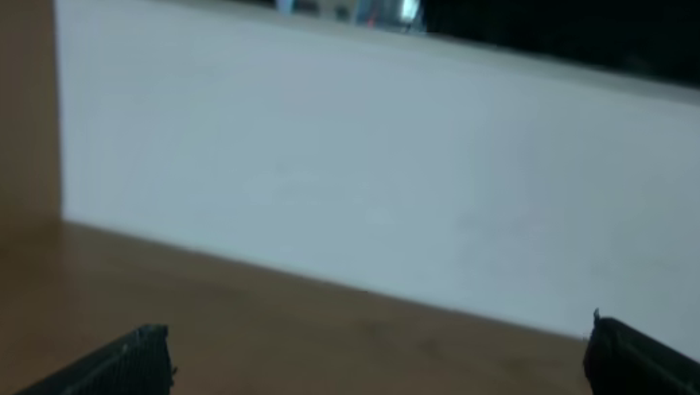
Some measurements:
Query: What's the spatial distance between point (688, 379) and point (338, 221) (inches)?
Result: About 23.6 inches, straight-line.
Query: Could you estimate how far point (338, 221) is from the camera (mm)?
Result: About 660 millimetres.
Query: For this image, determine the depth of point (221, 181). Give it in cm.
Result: About 67.5 centimetres from the camera.
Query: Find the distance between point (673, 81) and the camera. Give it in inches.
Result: I'd say 21.5 inches.
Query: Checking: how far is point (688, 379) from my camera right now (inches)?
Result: I'd say 2.5 inches.
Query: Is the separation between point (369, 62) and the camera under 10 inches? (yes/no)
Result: No.
